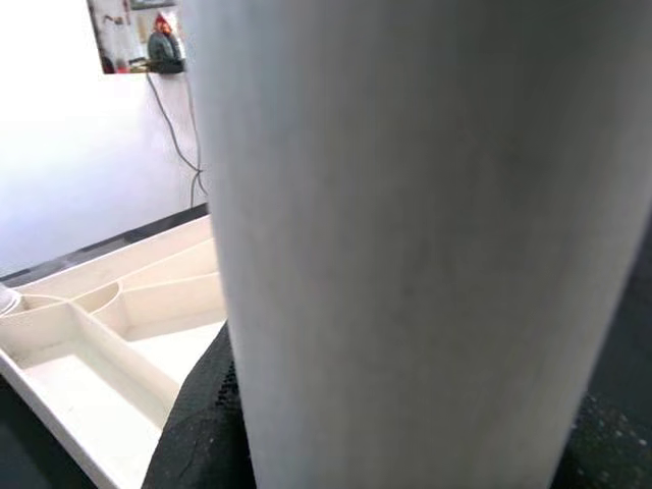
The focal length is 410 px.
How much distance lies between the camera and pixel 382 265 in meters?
0.047

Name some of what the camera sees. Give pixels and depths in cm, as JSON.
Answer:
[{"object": "leg", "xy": [409, 256], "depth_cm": 4.6}]

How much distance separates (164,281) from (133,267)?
2.8 centimetres

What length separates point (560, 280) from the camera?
0.048 metres

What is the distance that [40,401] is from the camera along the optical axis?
0.716 feet

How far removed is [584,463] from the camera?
0.202 feet

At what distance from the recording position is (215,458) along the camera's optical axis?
0.060 m

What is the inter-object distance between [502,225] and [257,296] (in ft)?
0.102

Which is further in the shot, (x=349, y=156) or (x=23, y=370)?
(x=23, y=370)

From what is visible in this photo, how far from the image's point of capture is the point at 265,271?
2.03 inches

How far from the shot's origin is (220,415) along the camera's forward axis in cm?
6.5

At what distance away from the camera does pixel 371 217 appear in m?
0.045

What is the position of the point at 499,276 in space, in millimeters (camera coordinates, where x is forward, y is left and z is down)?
(47, -20, 4)

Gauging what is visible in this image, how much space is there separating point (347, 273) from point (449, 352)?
0.054 feet

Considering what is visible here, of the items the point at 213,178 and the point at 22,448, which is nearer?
the point at 213,178

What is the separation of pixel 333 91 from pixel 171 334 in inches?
12.04

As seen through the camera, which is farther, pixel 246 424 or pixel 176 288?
pixel 176 288

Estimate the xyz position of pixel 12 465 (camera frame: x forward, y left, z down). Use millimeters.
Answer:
(212, 163, 115)
